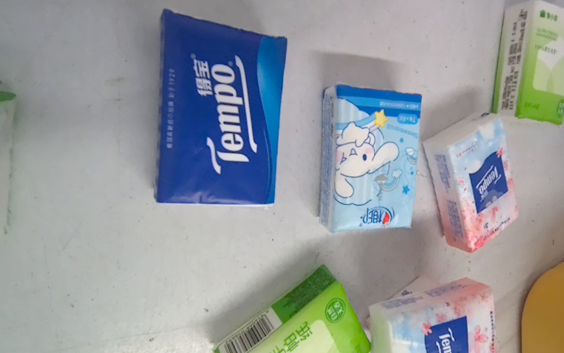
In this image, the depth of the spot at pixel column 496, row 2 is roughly two hundred forty-six millimetres.
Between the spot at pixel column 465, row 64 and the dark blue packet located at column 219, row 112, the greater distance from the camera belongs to the spot at pixel column 465, row 64.
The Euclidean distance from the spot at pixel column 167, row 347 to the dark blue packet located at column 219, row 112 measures one hundred eighteen millimetres.
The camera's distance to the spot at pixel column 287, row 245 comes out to two hundred sixteen millimetres.
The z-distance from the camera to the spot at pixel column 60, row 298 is one hundred eighty millimetres.
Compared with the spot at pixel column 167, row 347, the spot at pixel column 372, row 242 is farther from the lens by thirty-seven millimetres.
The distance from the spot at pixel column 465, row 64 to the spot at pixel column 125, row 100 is two hundred ten millimetres.
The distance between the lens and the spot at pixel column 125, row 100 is one hundred seventy-seven millimetres.
